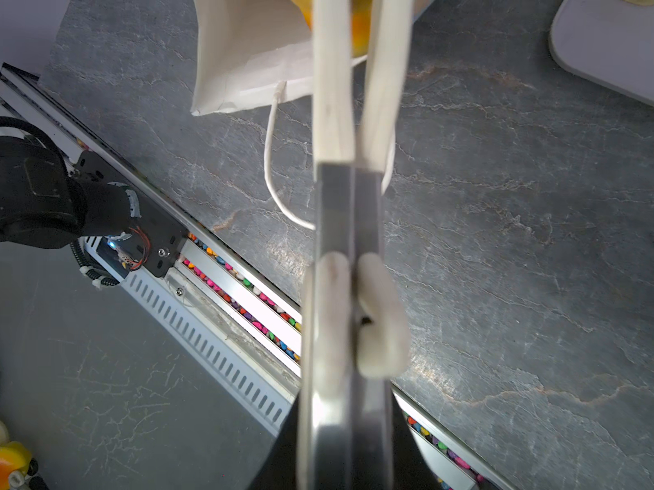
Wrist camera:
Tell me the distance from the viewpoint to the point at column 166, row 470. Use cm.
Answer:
Depth: 38.0 cm.
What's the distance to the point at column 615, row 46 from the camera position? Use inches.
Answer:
8.6 in.
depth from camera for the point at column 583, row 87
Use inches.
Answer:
I'd say 9.0 in.
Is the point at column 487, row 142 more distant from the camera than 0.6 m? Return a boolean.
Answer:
False
